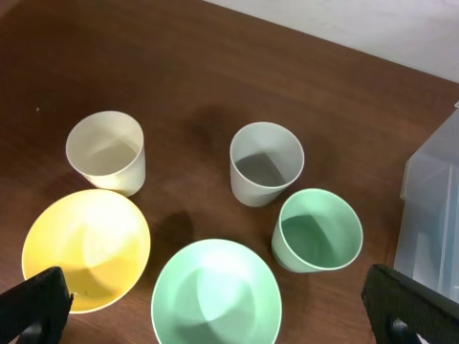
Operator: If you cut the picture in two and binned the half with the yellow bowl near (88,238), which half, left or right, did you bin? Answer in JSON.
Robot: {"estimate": "left"}
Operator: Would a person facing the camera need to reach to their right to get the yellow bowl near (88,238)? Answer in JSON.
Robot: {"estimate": "yes"}
